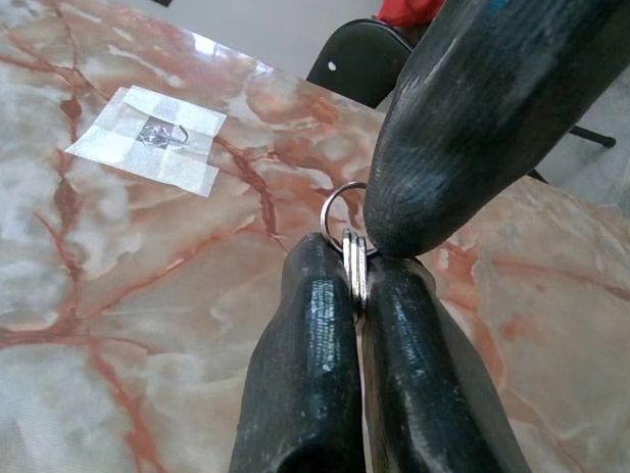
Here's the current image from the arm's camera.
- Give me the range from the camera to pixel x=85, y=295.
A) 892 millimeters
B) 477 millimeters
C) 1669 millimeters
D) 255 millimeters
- D)
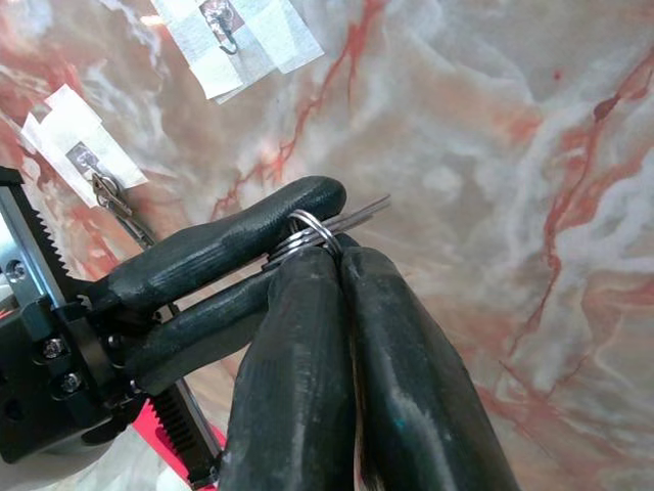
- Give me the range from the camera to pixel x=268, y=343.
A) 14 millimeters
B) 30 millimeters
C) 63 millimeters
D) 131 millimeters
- C)
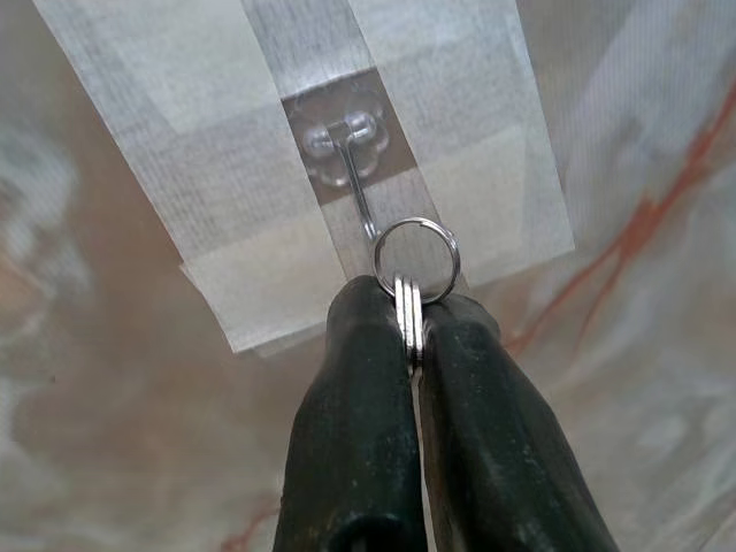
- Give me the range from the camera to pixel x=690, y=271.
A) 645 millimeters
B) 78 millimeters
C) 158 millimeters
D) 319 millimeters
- C)
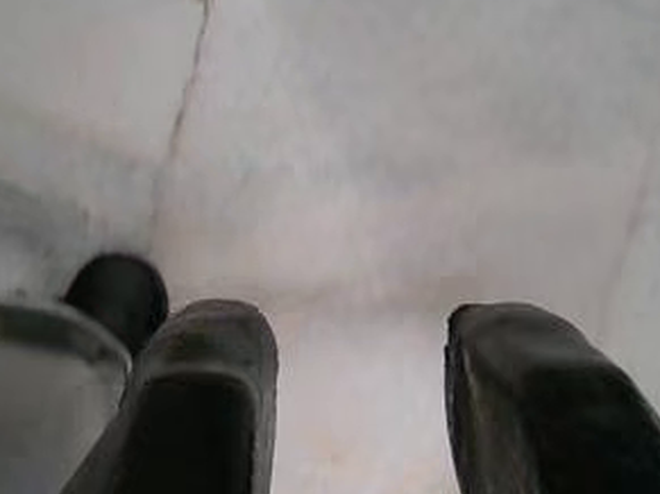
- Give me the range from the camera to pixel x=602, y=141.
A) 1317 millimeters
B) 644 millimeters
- B)
